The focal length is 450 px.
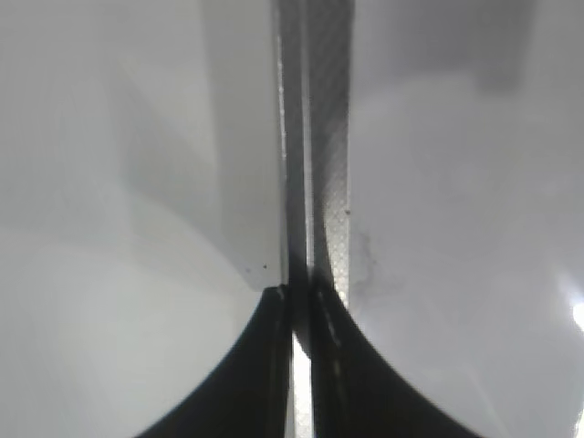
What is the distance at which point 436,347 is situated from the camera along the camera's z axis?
0.491 feet

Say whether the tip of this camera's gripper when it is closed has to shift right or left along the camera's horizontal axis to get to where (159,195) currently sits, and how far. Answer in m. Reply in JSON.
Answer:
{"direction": "left", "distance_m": 0.038}

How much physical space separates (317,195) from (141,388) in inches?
3.33

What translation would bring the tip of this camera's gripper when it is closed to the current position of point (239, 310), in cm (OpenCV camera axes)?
(-1.8, 0.1, 1.7)

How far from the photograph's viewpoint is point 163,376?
0.143 m

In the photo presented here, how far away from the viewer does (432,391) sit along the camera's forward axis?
15.4 cm

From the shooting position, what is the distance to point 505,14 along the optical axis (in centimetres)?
11.5

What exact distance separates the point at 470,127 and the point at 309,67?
4.8cm

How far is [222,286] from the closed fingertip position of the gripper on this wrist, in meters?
0.028

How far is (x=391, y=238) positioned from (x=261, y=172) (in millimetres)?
44

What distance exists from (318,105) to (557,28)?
0.065m

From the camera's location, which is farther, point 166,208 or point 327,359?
point 166,208

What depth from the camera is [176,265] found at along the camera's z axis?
13.1 cm

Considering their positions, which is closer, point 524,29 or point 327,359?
point 327,359

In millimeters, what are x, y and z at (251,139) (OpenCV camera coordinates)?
(-11, -18, 121)

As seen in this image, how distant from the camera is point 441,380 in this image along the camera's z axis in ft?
0.505

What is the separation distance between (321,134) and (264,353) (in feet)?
0.197

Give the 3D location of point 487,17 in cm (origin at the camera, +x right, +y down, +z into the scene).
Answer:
(4.9, -4.7, 11.5)

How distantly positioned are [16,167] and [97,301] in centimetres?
4.4

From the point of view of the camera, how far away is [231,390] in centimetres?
7.3

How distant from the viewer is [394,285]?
13.9cm

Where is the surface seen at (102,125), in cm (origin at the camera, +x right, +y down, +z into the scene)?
(-4.8, -2.0, 11.4)

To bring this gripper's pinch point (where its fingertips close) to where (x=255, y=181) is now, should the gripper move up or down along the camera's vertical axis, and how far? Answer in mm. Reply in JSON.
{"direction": "up", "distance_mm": 38}

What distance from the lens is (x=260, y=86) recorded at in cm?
11.6
